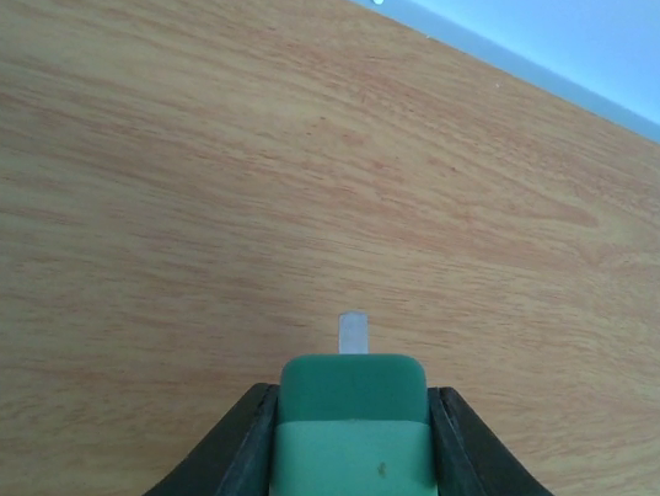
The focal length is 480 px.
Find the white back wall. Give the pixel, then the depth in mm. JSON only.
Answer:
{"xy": [577, 24], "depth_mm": 228}

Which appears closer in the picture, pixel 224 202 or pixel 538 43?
pixel 224 202

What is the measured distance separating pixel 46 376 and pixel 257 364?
48mm

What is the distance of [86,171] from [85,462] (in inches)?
2.73

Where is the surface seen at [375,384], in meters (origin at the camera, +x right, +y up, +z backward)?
(0.008, -0.024, -0.083)

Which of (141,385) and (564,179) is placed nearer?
(141,385)

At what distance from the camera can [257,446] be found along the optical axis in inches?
2.88

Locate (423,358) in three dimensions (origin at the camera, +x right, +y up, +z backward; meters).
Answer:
(0.030, -0.035, -0.152)

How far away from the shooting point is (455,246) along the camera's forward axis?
0.173 metres

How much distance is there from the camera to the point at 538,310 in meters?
0.182

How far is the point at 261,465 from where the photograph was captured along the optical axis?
0.251ft

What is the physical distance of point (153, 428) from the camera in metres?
0.114

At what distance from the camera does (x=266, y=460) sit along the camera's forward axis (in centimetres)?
8.1

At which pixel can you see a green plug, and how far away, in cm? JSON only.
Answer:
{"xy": [353, 454], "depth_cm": 7.8}

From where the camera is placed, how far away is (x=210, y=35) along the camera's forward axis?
0.157 metres

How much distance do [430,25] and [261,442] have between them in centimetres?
21.2

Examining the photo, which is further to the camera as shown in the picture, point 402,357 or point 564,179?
point 564,179

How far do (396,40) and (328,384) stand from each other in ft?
0.524

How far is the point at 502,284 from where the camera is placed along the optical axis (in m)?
0.178
